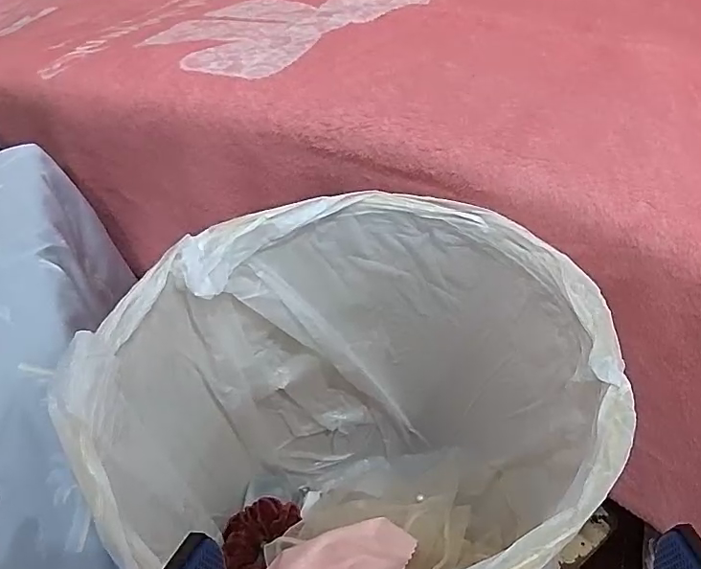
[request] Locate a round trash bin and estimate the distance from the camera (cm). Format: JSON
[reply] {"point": [593, 354], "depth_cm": 23.7}
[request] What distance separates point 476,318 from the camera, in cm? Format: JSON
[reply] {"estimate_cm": 34.9}
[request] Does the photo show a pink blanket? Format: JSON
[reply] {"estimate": true}
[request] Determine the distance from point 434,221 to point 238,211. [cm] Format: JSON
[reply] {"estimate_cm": 18.4}
